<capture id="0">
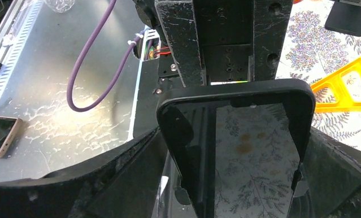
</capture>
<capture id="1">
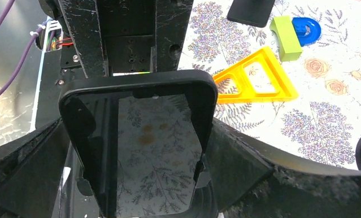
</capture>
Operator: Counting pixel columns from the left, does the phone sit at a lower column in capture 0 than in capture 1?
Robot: no
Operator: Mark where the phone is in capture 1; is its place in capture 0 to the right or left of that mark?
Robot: right
